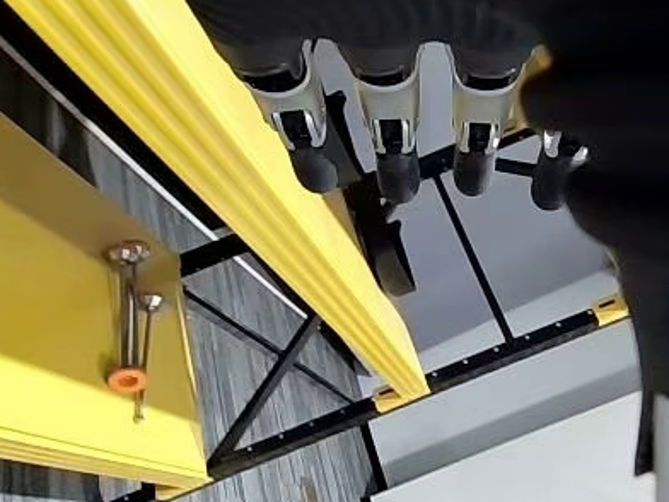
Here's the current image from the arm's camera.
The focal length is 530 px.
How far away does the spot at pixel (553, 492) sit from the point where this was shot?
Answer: 153.2 cm.
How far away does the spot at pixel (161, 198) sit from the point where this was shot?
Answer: 142.4 cm.
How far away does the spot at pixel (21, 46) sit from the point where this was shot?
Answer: 118.0 cm.
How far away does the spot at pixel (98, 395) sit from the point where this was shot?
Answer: 65.8 cm.
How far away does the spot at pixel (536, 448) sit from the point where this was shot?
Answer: 163.5 cm.
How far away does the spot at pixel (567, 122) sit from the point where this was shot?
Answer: 6.2 cm.
